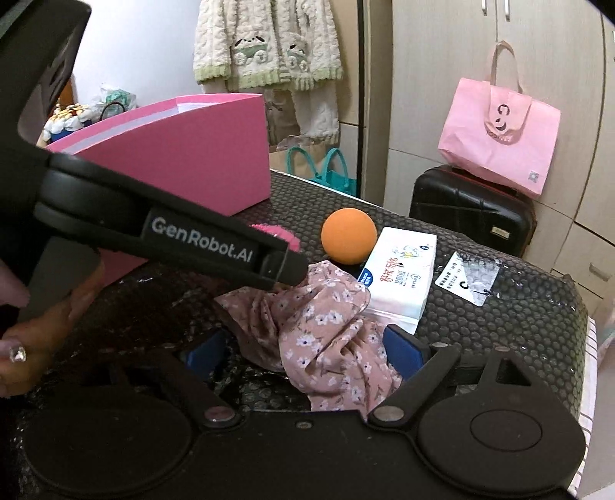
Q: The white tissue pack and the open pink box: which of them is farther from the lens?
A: The open pink box is the farther one.
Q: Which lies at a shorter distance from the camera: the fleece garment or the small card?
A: The small card sits closer.
